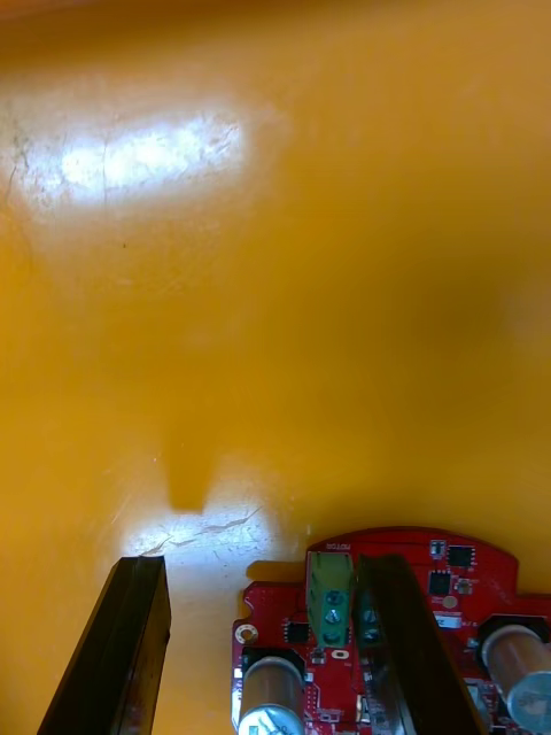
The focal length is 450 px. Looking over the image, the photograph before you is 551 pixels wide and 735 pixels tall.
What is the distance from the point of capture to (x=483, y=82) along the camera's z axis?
0.085 metres

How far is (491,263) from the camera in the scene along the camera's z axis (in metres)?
0.095

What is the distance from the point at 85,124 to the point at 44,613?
0.132 metres

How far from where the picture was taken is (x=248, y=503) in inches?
4.56

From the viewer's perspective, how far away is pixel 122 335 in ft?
0.342

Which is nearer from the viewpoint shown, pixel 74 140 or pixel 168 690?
pixel 74 140

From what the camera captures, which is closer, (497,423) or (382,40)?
(382,40)

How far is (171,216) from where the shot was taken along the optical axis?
3.77 inches

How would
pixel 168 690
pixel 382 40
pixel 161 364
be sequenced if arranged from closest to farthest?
pixel 382 40, pixel 161 364, pixel 168 690

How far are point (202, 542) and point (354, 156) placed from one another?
101 mm

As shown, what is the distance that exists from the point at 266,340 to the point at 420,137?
0.052 metres

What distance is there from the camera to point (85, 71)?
0.089 metres

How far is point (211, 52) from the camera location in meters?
0.087

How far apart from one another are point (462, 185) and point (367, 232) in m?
0.021

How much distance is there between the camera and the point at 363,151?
0.295ft

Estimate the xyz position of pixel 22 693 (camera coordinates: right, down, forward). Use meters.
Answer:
(-0.077, 0.107, 0.142)

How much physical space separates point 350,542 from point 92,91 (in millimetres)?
119

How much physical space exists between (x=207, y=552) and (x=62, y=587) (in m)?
0.045

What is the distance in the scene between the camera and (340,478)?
11.2 cm

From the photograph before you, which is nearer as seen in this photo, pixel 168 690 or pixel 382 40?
pixel 382 40

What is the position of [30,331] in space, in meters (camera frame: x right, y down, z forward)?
(-0.055, -0.006, 0.105)

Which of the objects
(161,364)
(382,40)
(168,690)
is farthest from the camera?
(168,690)

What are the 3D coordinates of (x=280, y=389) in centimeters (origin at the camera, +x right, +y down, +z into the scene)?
(0.4, 0.8, 10.6)
